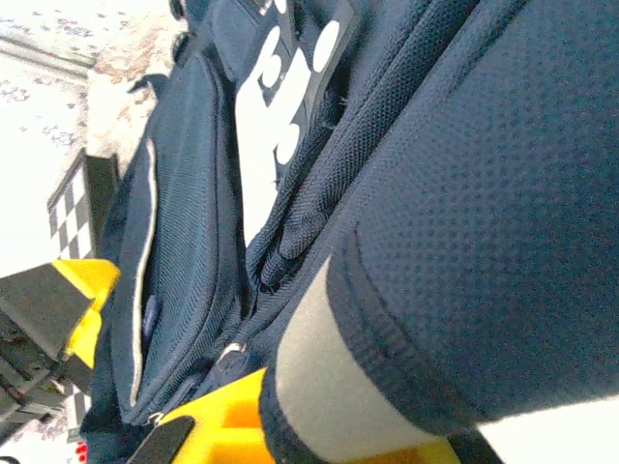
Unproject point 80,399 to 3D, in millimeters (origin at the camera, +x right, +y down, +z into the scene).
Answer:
(-294, 214, 477)

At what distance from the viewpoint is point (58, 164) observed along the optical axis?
24.49 inches

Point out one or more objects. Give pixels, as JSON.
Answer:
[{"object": "bag", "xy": [464, 212]}]

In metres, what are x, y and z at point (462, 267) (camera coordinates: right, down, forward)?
(0.017, 0.004, 0.043)

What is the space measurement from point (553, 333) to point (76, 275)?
25.2cm

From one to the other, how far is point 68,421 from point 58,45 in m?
0.571

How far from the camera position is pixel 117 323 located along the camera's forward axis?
23.8 cm

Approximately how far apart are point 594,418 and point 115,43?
26.28 inches

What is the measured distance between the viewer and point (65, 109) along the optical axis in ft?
2.091

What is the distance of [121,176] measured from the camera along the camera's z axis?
513 mm

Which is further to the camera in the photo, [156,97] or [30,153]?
[30,153]

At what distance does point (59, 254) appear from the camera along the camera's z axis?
0.556m

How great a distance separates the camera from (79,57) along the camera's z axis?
2.070 feet

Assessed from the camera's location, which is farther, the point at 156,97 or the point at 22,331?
the point at 156,97

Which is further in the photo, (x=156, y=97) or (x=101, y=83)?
(x=101, y=83)

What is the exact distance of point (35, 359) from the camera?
0.210 meters

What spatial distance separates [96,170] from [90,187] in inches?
1.07

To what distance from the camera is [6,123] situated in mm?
575
